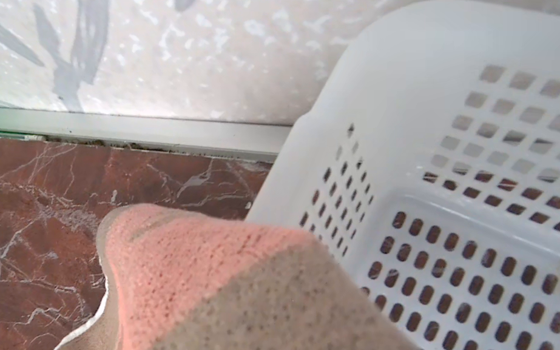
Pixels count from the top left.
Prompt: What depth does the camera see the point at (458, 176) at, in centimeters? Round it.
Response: ~25 cm

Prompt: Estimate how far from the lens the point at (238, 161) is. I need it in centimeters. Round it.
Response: ~29 cm

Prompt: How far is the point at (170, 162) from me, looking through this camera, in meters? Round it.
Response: ~0.30 m

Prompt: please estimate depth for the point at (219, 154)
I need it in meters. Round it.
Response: ~0.31 m

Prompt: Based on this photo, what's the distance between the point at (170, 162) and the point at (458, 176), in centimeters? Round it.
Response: ~18 cm

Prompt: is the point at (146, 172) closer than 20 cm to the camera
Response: no

